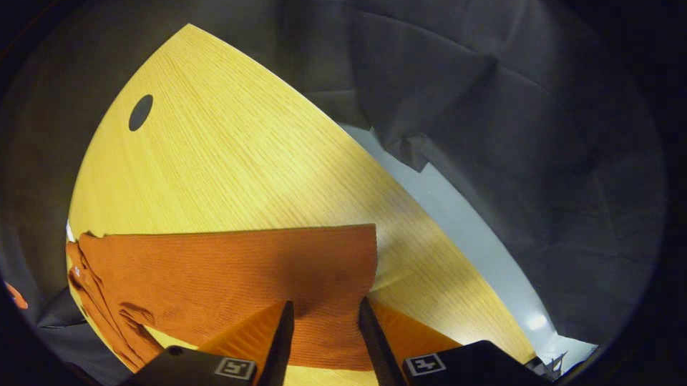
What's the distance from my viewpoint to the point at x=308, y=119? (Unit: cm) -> 15.2 cm
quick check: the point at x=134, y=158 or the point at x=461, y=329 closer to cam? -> The point at x=461, y=329
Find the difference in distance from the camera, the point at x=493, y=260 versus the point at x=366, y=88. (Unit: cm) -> 12.1 cm
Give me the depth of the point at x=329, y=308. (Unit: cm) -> 14.0 cm
